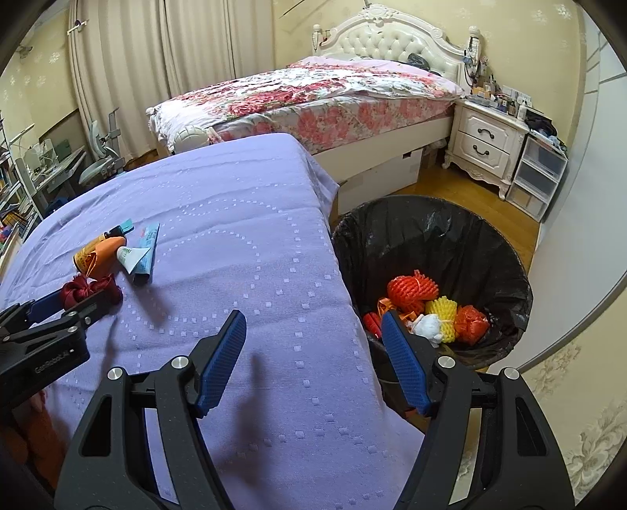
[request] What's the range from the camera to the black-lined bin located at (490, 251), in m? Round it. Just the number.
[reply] 0.29
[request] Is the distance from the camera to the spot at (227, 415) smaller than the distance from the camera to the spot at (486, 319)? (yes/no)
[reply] Yes
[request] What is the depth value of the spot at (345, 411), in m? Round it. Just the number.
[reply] 0.10
